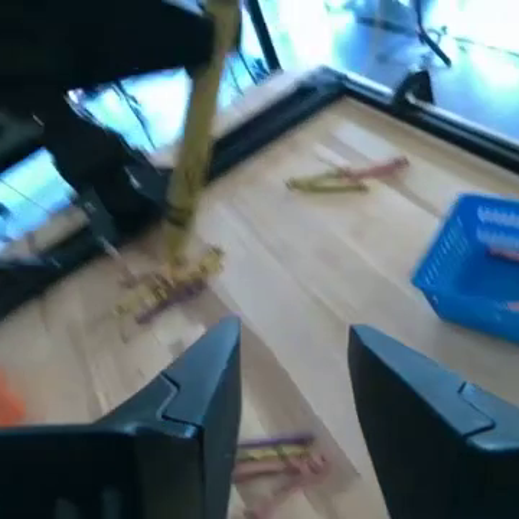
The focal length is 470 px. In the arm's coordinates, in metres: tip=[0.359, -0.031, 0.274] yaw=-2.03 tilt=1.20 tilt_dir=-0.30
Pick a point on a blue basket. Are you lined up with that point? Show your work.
Blue basket: pixel (470, 281)
Where the gripper would land if lowered vertically: below the picture
Offset right in the picture ≈ 0.086 m
Offset up in the picture ≈ 0.229 m
Picture right, in the arm's axes = (cos(yaw), sin(yaw)) = (cos(-2.03), sin(-2.03)) = (-0.443, -0.896)
Picture up, in the arm's axes = (-sin(yaw), cos(yaw)) = (0.896, -0.443)
Move = offset right · picture right + offset up · picture up = 0.086 · (-0.443, -0.896) + 0.229 · (0.896, -0.443) = (0.167, -0.179) m
Target = tip + move = (0.359, -0.031) + (0.167, -0.179) = (0.526, -0.210) m
Length of the move = √(0.167² + (-0.179)²) = 0.245 m
Lined up (within 0.02 m)? 0.245 ≥ 0.02, so no
